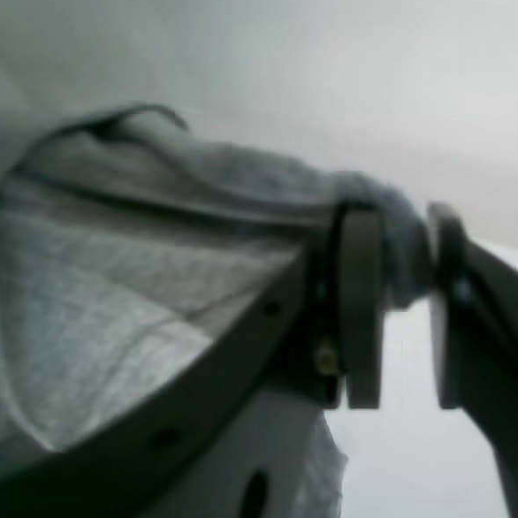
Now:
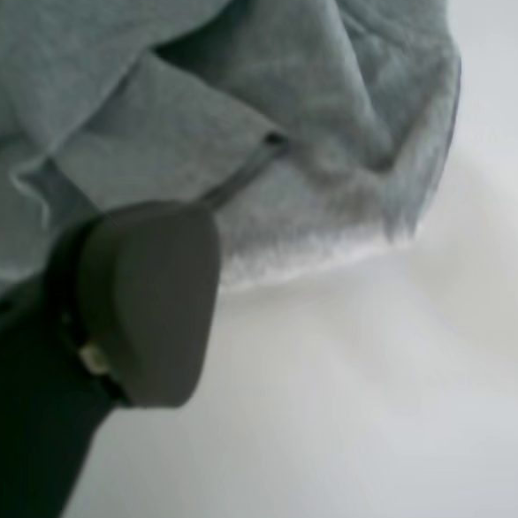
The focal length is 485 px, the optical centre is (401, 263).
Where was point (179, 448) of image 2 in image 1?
out of view
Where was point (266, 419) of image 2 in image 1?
out of view
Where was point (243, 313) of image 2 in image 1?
out of view
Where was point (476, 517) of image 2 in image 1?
out of view
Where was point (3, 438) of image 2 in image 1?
on the gripper
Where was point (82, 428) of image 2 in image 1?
on the gripper
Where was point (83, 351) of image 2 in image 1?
on the gripper
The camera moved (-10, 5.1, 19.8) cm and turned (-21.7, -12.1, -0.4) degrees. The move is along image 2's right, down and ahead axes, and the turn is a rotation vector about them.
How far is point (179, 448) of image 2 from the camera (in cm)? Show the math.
Same point in image 1: out of view, so can't triangulate
Depth ≈ 20.9 cm
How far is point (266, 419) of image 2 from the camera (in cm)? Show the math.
Same point in image 1: out of view, so can't triangulate
Depth ≈ 20.3 cm
